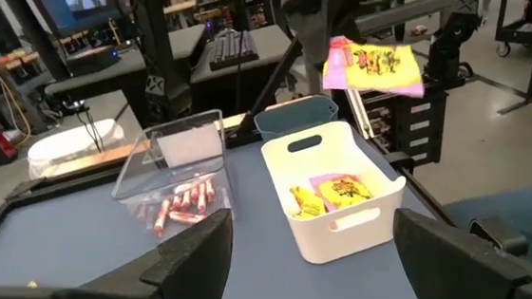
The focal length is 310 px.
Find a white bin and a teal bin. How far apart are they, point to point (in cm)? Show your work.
White bin: at (362, 221), depth ≈ 33.7 cm
Teal bin: at (309, 112), depth ≈ 63.7 cm
Gap in the image plane ≈ 18.3 cm
Depth gap = 63.7 − 33.7 = 30.0 cm
Distance = √(gap in the image plane² + depth gap²) = √(18.3² + 30.0²) = 35.1 cm
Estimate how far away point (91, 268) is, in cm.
44.2
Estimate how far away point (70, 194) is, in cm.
64.3
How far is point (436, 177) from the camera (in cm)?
167.5
